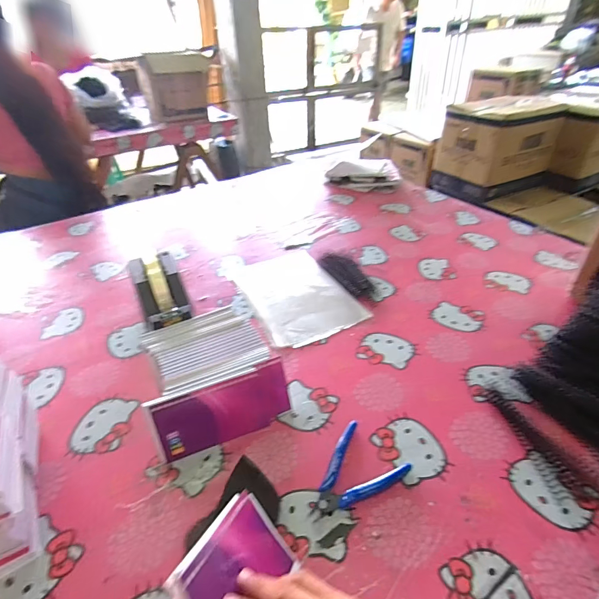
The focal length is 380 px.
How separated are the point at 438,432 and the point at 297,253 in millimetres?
472

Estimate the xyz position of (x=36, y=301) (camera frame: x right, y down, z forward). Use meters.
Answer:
(-0.500, 0.005, 0.714)

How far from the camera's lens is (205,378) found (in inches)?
17.73

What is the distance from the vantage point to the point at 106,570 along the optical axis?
36.1 centimetres

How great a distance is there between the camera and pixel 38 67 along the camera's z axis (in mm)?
1323

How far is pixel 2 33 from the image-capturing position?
1236 millimetres

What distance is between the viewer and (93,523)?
0.39m

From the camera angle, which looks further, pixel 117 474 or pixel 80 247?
pixel 80 247

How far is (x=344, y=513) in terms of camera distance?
1.290 feet

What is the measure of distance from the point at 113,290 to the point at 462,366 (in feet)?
2.08

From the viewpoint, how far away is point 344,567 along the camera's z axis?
356mm

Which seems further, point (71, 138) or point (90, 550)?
point (71, 138)

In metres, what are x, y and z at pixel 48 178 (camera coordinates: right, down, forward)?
(-0.961, -0.463, 1.438)

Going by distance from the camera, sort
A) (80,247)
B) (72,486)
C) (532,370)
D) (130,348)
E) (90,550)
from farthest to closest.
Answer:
(80,247), (130,348), (532,370), (72,486), (90,550)

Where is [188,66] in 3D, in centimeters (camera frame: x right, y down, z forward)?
(-54.4, -114.1, 183.9)

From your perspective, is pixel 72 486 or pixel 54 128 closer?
pixel 72 486

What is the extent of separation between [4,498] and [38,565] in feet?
0.32

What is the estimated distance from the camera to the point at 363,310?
2.108 feet

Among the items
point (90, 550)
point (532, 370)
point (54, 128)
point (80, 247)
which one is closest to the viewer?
point (90, 550)

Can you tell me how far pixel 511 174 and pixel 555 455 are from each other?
5.209ft

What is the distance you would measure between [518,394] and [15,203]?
171.1 cm

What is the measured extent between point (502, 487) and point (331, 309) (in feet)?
1.15

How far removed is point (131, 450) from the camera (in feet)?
1.50
